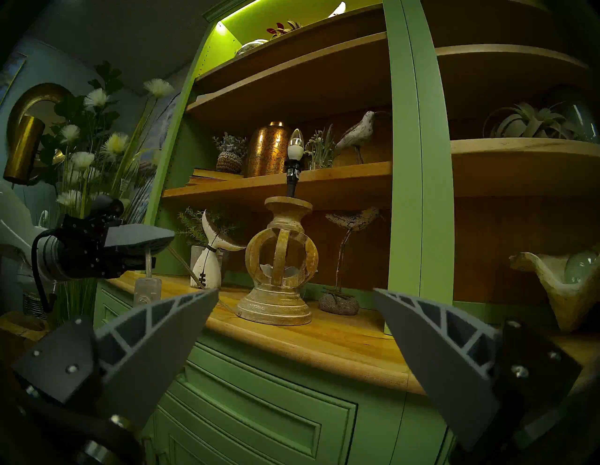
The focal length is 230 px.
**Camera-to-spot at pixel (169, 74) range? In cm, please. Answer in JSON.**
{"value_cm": 186.9}

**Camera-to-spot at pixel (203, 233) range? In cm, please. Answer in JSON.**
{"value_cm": 75.8}

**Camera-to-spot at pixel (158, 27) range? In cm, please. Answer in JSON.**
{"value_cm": 136.2}

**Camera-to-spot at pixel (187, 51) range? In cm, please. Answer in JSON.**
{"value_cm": 161.8}

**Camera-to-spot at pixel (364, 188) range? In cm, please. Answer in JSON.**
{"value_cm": 52.4}

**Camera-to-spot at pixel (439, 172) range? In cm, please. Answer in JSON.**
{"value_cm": 37.1}

